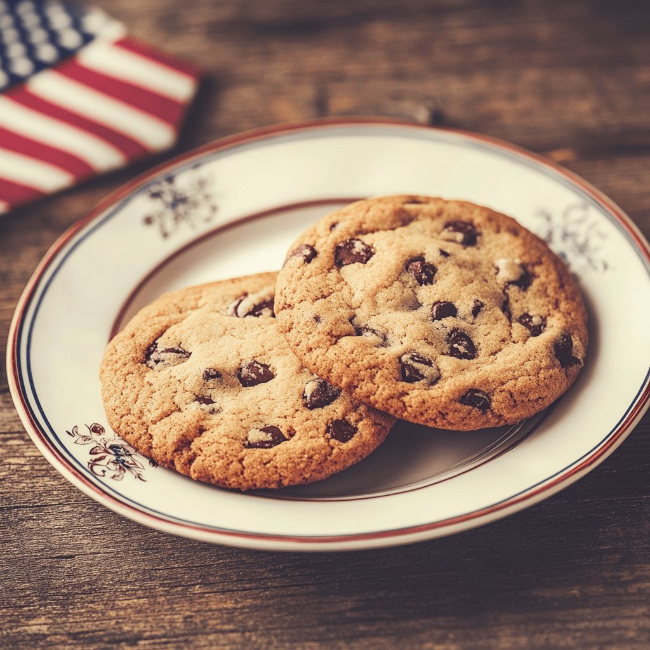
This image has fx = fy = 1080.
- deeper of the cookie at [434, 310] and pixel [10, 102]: pixel [10, 102]
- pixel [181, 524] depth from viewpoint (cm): 25.8
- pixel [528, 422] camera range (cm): 28.2
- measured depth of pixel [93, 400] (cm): 28.9
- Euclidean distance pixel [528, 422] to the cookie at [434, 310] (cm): 3.8
